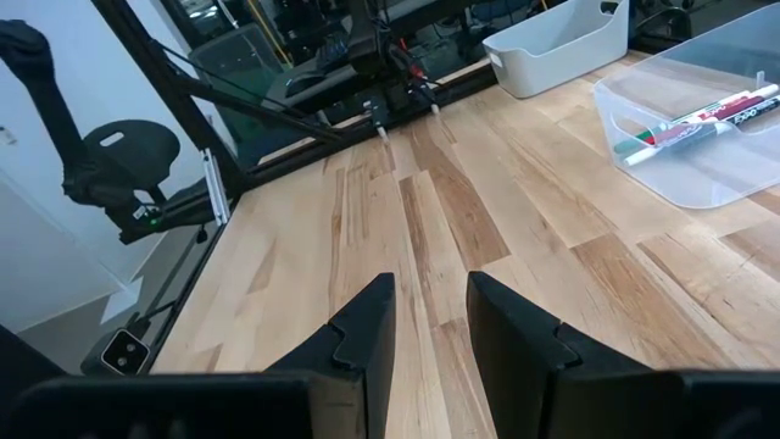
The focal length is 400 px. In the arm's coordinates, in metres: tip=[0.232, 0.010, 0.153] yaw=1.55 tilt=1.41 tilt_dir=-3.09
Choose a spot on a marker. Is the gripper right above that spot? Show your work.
Marker: at (627, 146)
Spot straight below the gripper: below the picture
Error right in the picture ~ 0.172 m
Error up in the picture ~ 0.292 m
Picture right, in the arm's axes = (cos(yaw), sin(yaw)) = (cos(1.55), sin(1.55)) = (0.021, 1.000)
Picture up, in the arm's axes = (-sin(yaw), cos(yaw)) = (-1.000, 0.021)
Move = error right * picture right + error up * picture up = 0.172 * (0.021, 1.000) + 0.292 * (-1.000, 0.021) = (-0.288, 0.178) m
Target = tip + move = (0.232, 0.010) + (-0.288, 0.178) = (-0.056, 0.188) m
Length of the move = sqrt((-0.288)**2 + 0.178**2) = 0.339 m
Lined up (within 0.02 m)? 0.339 >= 0.02, so no
